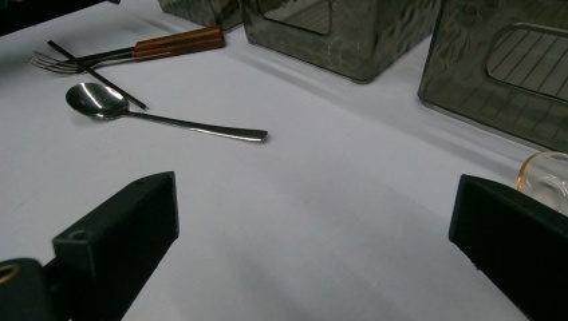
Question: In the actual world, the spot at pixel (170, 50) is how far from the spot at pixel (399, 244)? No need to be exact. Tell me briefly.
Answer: Roughly 29 cm in a straight line.

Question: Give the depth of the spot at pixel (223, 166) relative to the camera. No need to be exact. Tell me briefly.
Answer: 19 cm, roughly.

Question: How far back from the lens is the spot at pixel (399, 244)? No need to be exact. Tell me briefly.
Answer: It's about 14 cm away.

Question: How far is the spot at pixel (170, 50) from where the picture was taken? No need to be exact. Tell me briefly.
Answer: Maybe 30 cm.

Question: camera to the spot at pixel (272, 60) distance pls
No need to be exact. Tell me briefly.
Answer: The depth is 27 cm.

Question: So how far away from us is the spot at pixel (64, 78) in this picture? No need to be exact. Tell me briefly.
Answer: I'd say 31 cm.

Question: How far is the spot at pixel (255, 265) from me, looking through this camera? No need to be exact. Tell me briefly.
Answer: 14 cm or so.

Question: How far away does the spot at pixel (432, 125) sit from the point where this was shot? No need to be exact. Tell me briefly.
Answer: Looks like 19 cm.

